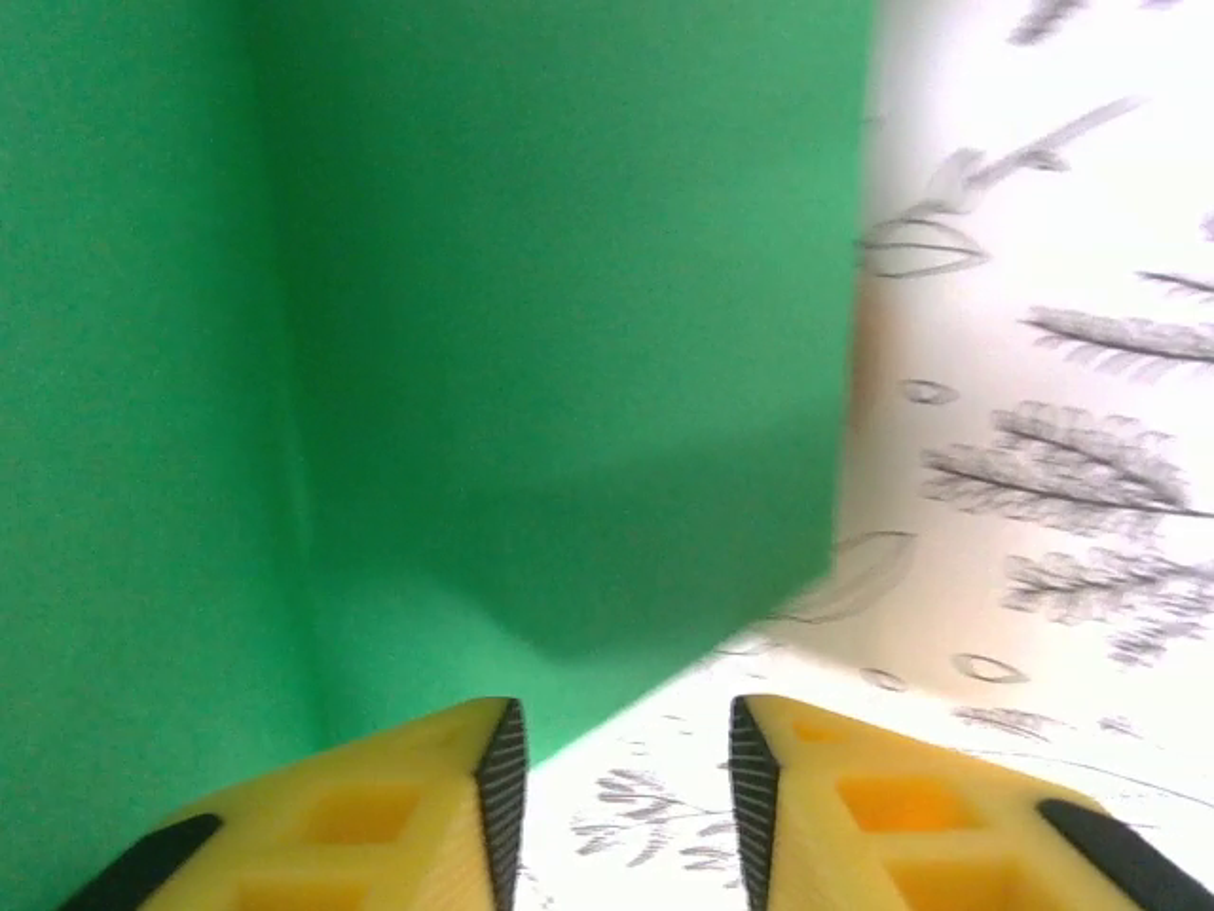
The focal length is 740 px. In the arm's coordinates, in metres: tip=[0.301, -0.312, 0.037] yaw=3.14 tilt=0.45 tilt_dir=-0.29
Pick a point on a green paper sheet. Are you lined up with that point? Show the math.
Green paper sheet: at (427, 317)
Spot straight below the gripper: (682, 645)
Gap right in the image ~ -0.036 m
Gap up in the image ~ 0.048 m
Image right, in the arm's axes = (cos(yaw), sin(yaw)) = (cos(3.14), sin(3.14)) = (-1.000, 0.002)
Image up, in the arm's axes = (-sin(yaw), cos(yaw)) = (-0.002, -1.000)
Move = gap right * image right + gap up * image up = -0.036 * (-1.000, 0.002) + 0.048 * (-0.002, -1.000) = (0.036, -0.048) m
Target = tip + move = (0.301, -0.312) + (0.036, -0.048) = (0.337, -0.360) m
Distance to move = sqrt(0.036**2 + (-0.048)**2) = 0.060 m
Lined up (within 0.02 m)? 0.060 >= 0.02, so no
